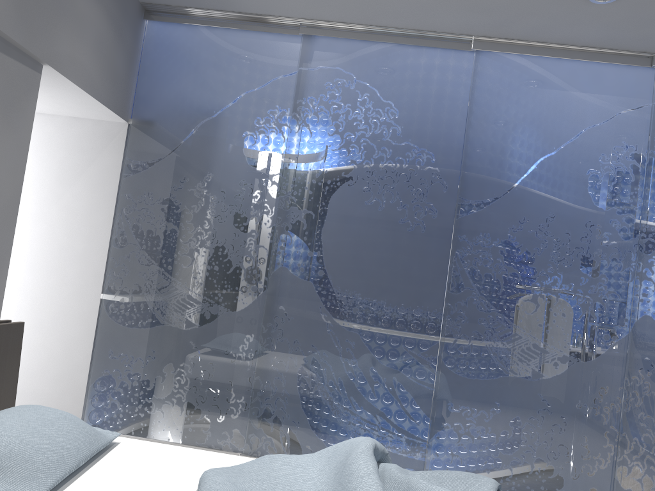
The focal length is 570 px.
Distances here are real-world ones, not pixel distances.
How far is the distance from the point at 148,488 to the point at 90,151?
246 cm

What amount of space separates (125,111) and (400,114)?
1.72 m

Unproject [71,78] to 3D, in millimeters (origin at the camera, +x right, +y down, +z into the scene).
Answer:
(-1303, -850, 2884)

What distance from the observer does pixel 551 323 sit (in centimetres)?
330

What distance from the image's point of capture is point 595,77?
3379 millimetres

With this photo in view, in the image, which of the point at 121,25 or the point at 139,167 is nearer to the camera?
the point at 121,25

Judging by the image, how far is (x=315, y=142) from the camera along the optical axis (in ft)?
11.5

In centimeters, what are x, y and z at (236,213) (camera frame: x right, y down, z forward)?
(-57, -20, 352)

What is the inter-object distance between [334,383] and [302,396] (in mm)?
205

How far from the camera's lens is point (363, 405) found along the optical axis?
132 inches

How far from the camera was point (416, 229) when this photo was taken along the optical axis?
3414 mm

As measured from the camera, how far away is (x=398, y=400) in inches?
132

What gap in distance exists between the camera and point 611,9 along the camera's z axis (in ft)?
9.60

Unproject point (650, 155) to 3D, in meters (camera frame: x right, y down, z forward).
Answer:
(1.88, -0.53, 3.30)

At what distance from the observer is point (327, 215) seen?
346 cm

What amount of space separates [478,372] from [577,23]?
2027 millimetres

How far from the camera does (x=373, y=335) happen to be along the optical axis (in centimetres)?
339

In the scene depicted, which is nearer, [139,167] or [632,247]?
[632,247]

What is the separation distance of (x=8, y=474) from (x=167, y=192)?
2184 millimetres

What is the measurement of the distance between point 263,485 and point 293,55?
2.59 metres
